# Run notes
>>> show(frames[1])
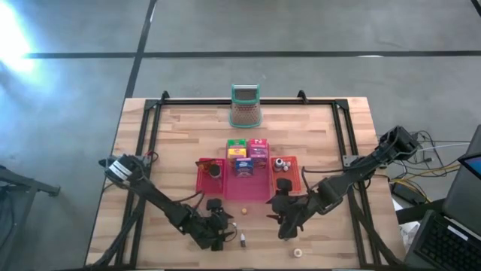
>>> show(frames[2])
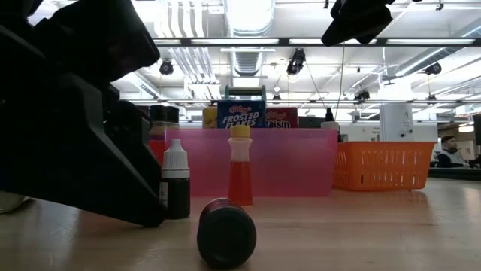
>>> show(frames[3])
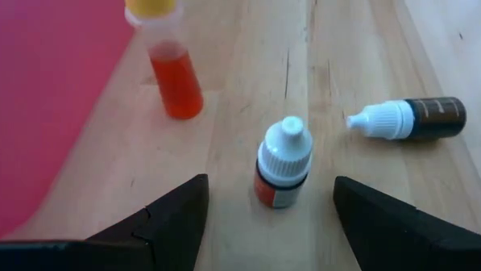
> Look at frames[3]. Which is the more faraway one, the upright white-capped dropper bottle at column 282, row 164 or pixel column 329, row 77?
Pixel column 329, row 77.
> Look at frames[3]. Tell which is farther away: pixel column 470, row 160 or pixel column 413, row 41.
Pixel column 413, row 41.
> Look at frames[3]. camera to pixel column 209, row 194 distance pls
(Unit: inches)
About 4.2 inches.
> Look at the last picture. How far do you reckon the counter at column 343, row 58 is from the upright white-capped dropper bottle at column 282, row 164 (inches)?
About 3.9 inches.
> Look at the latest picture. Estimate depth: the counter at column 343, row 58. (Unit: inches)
About 5.8 inches.
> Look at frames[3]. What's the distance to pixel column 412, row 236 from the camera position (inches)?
About 2.4 inches.
